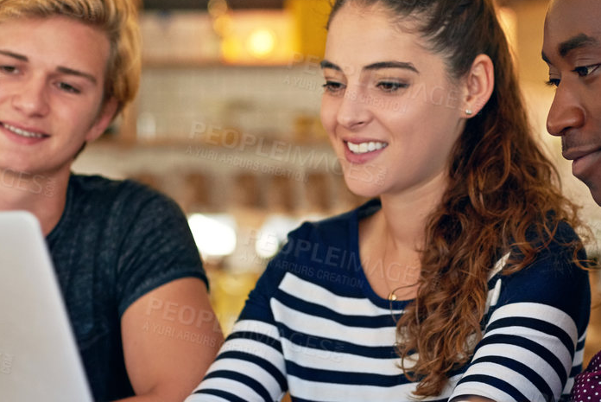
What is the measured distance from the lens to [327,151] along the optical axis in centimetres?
683

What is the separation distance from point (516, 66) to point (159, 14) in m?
5.05

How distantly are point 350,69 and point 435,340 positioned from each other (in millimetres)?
396

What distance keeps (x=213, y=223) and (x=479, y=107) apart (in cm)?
499

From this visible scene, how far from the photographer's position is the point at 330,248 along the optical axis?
1.91m

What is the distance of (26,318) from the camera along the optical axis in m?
1.08

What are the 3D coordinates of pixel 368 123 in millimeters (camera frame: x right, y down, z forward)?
(91, -105, 1821)

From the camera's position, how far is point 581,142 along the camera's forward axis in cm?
172

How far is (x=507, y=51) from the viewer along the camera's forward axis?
1.95 metres

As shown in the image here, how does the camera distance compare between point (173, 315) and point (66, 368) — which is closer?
point (66, 368)

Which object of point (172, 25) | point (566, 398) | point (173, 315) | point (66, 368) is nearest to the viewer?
point (66, 368)

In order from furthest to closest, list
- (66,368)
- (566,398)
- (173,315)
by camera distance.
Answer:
(173,315)
(566,398)
(66,368)

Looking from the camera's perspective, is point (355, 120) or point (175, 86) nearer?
point (355, 120)

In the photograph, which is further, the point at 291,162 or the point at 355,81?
the point at 291,162

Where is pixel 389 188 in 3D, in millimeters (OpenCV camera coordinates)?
(121, -17, 1833)

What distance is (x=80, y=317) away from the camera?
6.69ft

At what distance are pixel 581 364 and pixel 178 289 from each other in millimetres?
605

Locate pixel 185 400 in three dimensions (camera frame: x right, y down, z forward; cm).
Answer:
(-15, 26, 179)

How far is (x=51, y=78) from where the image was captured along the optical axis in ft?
6.72

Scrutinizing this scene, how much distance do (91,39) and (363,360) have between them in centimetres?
69

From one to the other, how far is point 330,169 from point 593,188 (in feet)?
16.9

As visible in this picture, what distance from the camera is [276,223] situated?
677 centimetres

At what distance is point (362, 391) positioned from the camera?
5.81 feet
